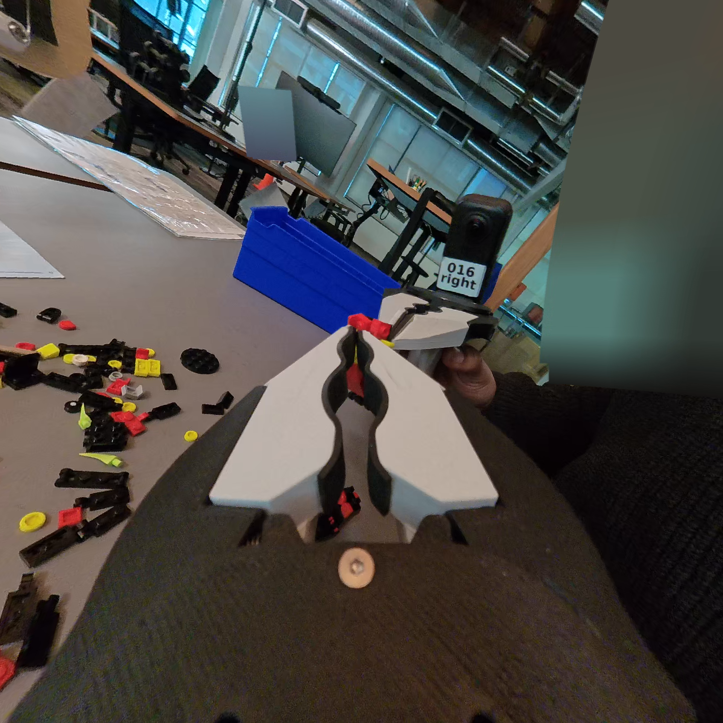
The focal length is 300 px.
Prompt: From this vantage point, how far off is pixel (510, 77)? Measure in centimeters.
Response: approx. 338.9 cm

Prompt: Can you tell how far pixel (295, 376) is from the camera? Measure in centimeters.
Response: approx. 10.1 cm

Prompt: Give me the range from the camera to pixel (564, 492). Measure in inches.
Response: approx. 9.4 in

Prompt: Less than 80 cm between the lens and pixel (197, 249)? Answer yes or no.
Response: yes

